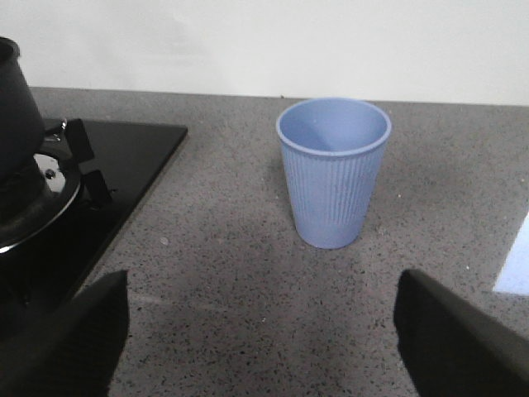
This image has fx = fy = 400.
How far into the scene is the light blue ribbed cup, counting from the camera? Reply in plain English.
Close to 0.324 meters.
Estimate the light blue ribbed cup's real width, not how big it looks in the image. Reply in plain English.
Around 0.071 meters across.
So how long's the light blue ribbed cup? Reply in plain English.
I make the light blue ribbed cup about 0.119 meters.
